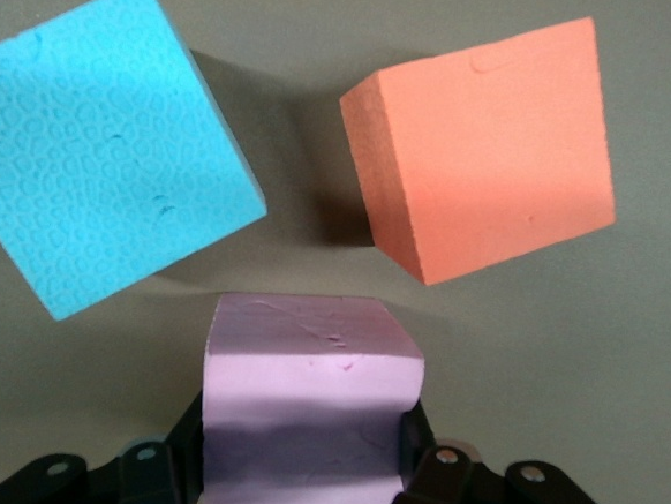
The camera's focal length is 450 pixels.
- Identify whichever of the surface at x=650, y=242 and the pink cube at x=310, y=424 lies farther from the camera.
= surface at x=650, y=242
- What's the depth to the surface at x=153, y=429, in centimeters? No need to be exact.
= 18
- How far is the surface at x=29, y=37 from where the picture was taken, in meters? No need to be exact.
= 0.10
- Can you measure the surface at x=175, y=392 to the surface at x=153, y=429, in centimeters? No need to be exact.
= 2
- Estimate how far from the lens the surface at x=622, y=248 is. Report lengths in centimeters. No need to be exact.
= 20
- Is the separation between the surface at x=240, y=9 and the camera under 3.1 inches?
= No.
